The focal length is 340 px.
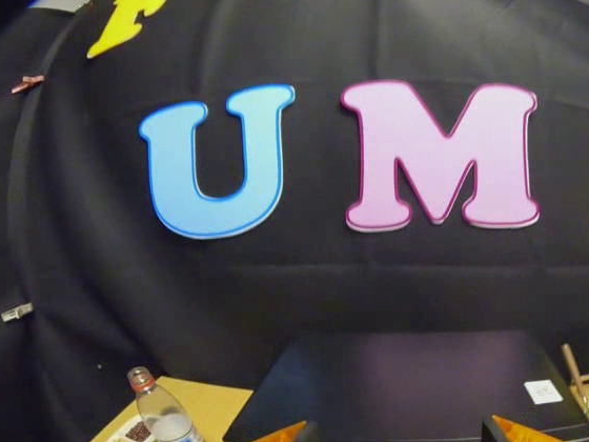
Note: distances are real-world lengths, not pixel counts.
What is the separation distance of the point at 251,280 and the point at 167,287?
0.209 m

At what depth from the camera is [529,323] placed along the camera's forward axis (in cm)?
51.7

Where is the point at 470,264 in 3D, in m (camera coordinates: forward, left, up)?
(0.538, -0.310, -0.085)

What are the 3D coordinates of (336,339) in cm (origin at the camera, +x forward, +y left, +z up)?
(43.7, -5.1, -18.5)

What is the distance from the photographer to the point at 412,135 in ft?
1.774

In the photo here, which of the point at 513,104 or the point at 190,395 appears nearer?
the point at 513,104

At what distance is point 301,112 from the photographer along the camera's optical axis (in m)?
0.583

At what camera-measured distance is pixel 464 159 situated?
52.3 centimetres

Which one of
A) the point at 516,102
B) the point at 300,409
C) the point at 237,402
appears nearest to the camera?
the point at 300,409

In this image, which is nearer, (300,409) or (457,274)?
(300,409)

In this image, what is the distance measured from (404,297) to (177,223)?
0.476 metres

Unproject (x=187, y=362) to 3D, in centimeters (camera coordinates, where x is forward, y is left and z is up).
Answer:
(71.1, 27.8, -35.6)

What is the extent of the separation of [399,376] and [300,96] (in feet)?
1.754

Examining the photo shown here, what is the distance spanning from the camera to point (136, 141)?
0.676 meters

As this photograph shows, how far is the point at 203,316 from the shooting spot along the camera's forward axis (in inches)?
26.70

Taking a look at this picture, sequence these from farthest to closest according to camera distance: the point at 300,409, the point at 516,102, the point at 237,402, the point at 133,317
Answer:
the point at 133,317
the point at 237,402
the point at 516,102
the point at 300,409

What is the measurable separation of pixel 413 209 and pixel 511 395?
0.386m

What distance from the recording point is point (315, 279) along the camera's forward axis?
60.9 centimetres

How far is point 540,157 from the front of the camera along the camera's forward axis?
19.17 inches

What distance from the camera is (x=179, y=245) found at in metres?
0.671

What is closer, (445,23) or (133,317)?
(445,23)

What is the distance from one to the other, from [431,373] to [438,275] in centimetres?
27.8

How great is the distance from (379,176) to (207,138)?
0.339 m
